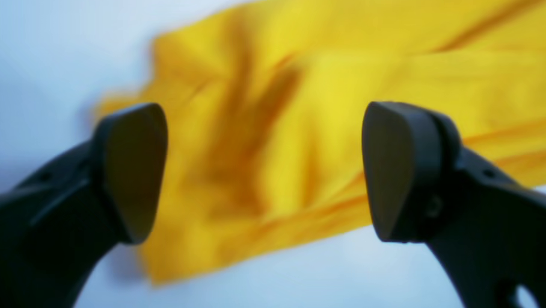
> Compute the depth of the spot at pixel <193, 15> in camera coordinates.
About 20.4 cm.
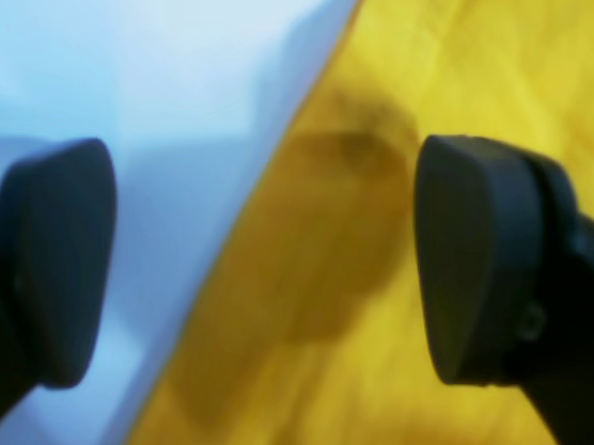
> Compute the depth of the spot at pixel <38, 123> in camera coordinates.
About 12.0 cm.
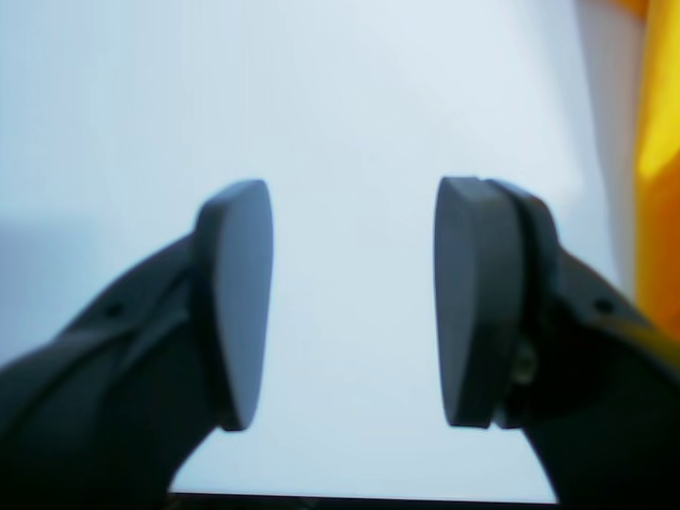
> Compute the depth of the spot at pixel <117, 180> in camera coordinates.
About 29.2 cm.
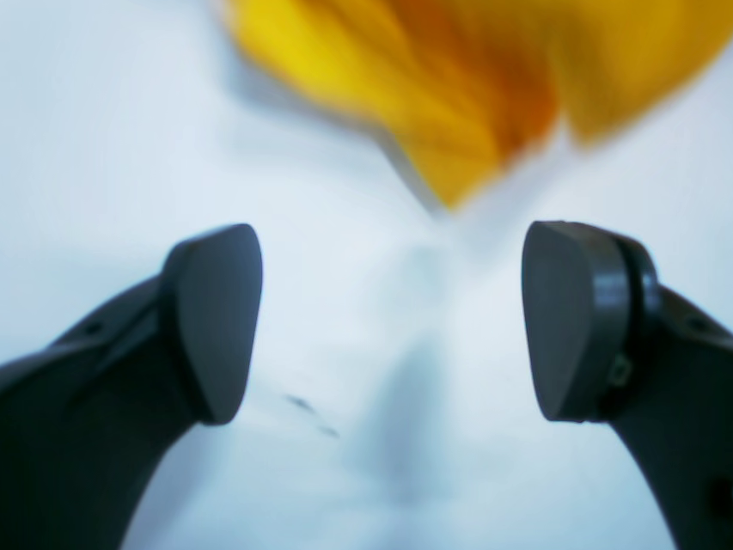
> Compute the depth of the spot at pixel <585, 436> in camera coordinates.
About 16.6 cm.
